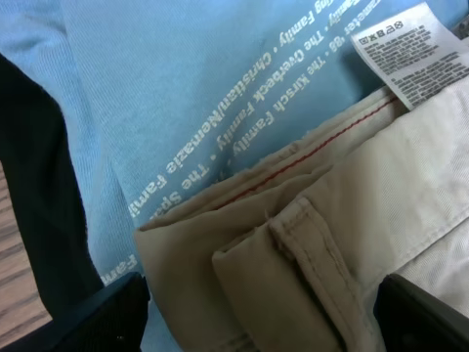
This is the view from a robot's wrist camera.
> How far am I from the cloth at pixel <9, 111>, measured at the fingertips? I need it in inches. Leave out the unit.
4.8
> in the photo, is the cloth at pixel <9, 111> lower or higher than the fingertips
higher
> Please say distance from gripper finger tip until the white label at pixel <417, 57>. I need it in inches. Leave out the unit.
3.9
